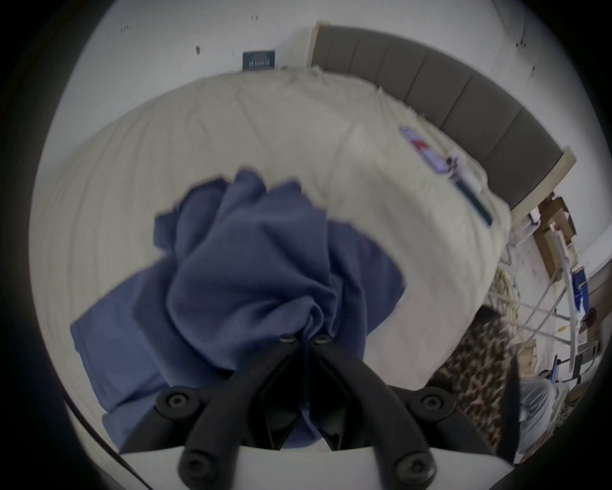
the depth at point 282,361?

2.9 in

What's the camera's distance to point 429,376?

5.7 in

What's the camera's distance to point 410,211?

9.4 in

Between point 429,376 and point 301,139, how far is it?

15.3 in

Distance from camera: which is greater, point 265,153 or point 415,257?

point 265,153

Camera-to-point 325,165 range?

9.9 in

